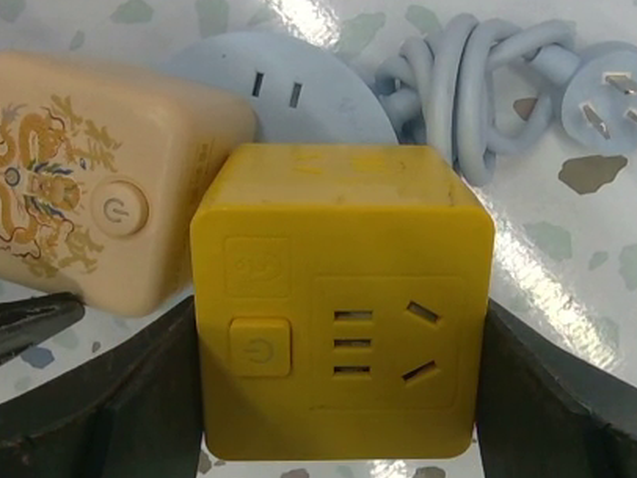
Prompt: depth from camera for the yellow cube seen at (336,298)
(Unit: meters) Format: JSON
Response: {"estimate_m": 0.123}

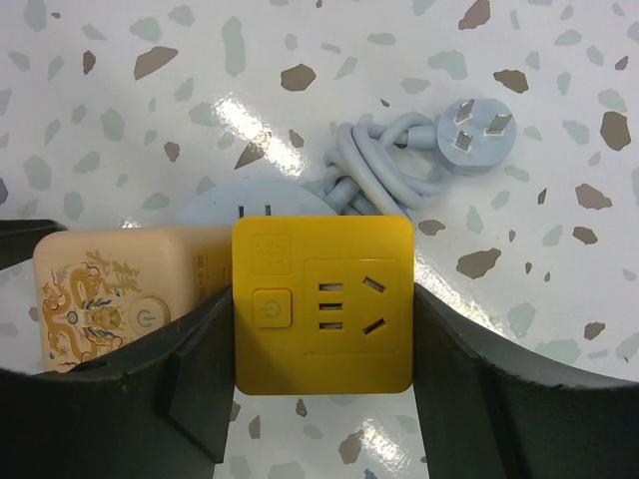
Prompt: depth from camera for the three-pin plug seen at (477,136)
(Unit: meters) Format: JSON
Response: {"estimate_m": 0.205}

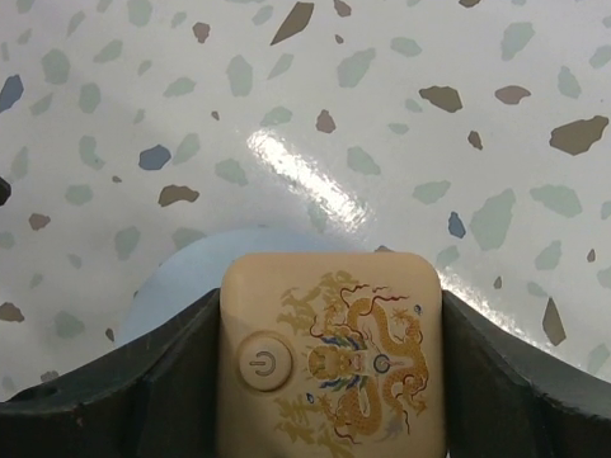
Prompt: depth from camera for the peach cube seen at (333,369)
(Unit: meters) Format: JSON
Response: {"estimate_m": 0.118}

